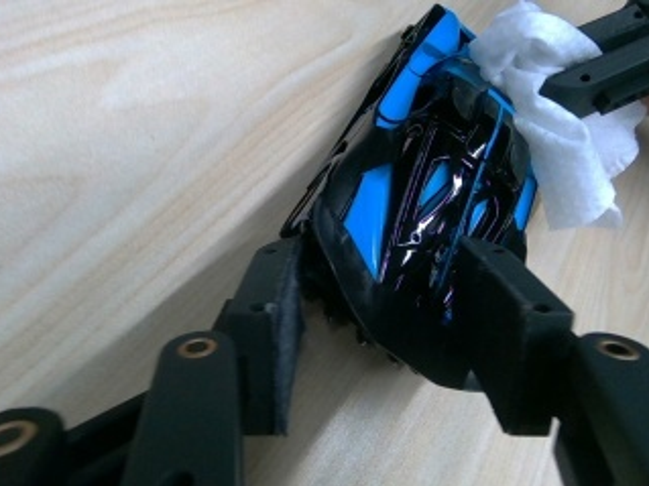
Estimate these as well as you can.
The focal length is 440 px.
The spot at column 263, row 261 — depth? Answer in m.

About 0.087m.

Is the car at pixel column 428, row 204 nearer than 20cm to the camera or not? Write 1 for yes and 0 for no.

1

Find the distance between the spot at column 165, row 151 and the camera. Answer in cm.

About 11.9cm.

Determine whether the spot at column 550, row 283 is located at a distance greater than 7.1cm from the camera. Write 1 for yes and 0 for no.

1

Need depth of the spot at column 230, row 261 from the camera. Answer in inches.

About 4.6in.

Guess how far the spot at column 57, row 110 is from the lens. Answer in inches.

About 4.3in.

